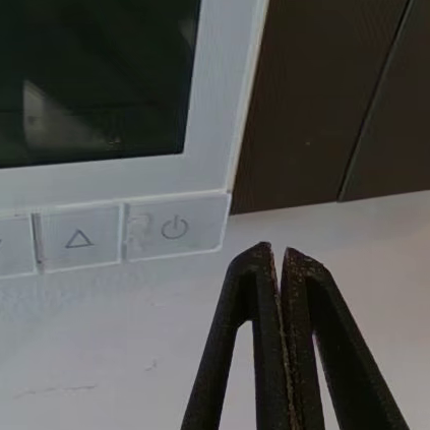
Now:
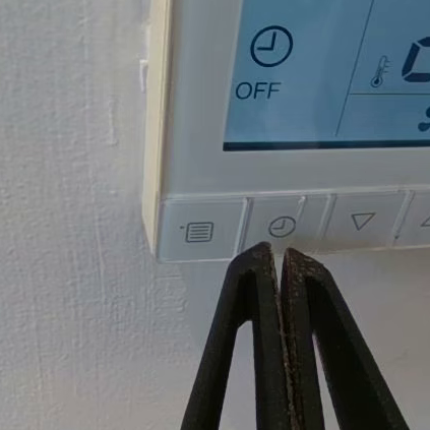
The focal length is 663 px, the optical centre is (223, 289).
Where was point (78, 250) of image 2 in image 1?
out of view
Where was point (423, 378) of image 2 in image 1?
[186, 388]
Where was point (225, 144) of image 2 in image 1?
out of view
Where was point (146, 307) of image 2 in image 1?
out of view
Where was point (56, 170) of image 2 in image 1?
out of view
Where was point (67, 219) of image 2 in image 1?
out of view
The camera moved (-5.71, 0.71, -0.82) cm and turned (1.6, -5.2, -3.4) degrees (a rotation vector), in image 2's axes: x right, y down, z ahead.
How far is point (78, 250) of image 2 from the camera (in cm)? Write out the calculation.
In image 1: out of view, so can't triangulate
Estimated depth ≈ 13.9 cm
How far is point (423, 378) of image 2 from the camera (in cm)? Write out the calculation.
In image 1: (186, 388)
Lens distortion: small
With the camera's turn undone = (186, 388) rotated by (-1.6, 5.2, 3.4) degrees = (240, 406)
Shift in x = 240 - 423 = -183 px
Pixels from centre = 240 - 223 = 17 px
Depth = (focal length * move right - pixels from centre * move ahead) / shift = (663 * (-5.71) - 17 * (-0.82)) / (-183) = (-3785.73 - (-13.94)) / (-183) = -3771.79 / (-183) = 20.6 cm
